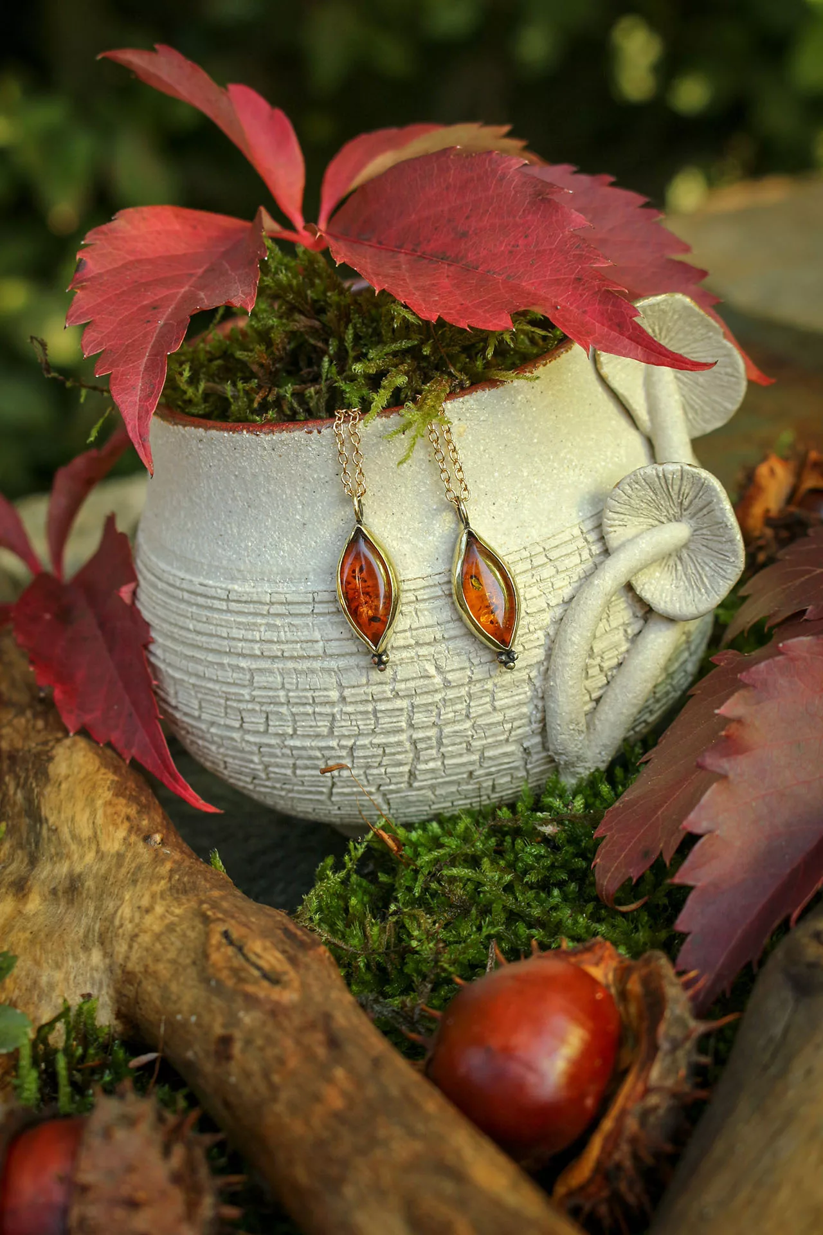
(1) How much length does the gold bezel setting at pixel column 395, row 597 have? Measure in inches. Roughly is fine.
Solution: 1 in
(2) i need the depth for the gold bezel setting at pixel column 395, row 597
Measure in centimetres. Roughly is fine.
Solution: 28 cm
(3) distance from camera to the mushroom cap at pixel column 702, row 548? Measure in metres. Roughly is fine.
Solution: 0.29 m
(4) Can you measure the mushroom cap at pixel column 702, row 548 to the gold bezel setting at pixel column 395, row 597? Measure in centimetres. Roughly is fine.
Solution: 6 cm
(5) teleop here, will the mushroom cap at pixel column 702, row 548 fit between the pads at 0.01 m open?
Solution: no
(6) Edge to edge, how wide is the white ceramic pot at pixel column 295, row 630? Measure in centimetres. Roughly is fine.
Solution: 9 cm
